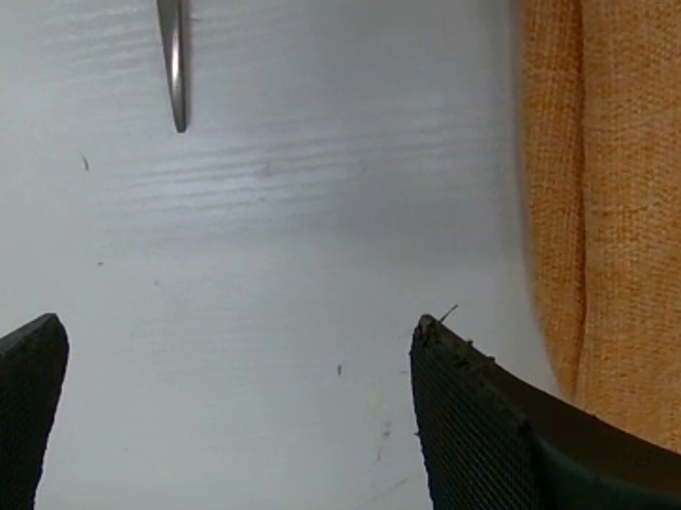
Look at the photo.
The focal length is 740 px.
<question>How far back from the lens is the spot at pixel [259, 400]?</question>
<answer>10.7 inches</answer>
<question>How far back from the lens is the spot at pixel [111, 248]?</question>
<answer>9.3 inches</answer>
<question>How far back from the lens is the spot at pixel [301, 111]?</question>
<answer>8.3 inches</answer>
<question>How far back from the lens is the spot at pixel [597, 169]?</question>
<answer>7.7 inches</answer>
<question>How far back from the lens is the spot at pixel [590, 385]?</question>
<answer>9.0 inches</answer>
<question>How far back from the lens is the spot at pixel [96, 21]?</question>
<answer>7.7 inches</answer>
